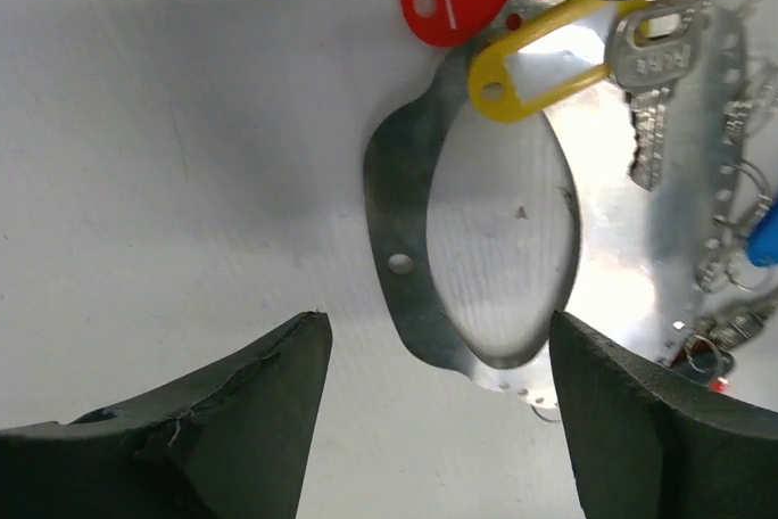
Q1. Would the right arm have the shorter reach to the yellow tag located at x=540, y=63, if arms stood at the photo's left and right edges? Return JSON.
A1. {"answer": "yes"}

Q2. If the arm reached for the image centre instead of the yellow tag located at x=540, y=63, which way would it need to shift to reach the yellow tag located at x=540, y=63, right or left? Return JSON.
A2. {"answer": "right"}

